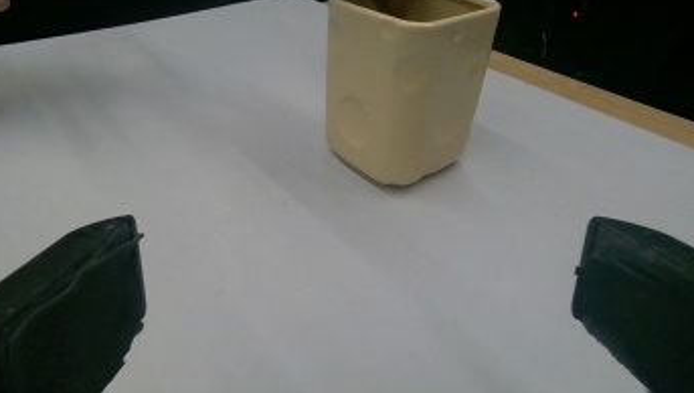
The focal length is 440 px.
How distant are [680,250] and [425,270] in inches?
6.81

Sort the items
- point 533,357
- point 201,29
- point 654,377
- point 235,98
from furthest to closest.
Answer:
point 201,29, point 235,98, point 533,357, point 654,377

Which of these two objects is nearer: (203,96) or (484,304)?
(484,304)

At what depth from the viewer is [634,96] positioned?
1.503 meters

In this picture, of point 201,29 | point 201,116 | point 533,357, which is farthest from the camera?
point 201,29

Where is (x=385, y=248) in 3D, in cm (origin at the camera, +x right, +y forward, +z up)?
(2.2, 25.3, -3.0)

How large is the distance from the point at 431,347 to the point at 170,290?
0.133 metres

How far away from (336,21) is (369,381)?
0.644ft

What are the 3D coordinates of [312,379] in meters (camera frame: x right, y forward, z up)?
(-0.015, 0.189, -0.079)

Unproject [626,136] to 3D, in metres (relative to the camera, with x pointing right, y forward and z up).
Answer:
(0.223, 0.366, 0.048)

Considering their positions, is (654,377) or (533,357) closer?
(654,377)

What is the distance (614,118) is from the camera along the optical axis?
0.390m

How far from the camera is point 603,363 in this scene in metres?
0.203

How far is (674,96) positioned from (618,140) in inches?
55.47

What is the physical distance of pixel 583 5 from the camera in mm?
1772

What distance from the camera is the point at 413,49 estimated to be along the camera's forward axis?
233 millimetres

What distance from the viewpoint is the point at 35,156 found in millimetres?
306

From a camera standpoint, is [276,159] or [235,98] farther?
[235,98]

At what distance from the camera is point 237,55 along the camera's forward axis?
1.518 ft

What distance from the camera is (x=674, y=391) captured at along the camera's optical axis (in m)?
0.070

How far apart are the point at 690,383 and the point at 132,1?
829 millimetres

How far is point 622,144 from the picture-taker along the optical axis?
35.7 cm
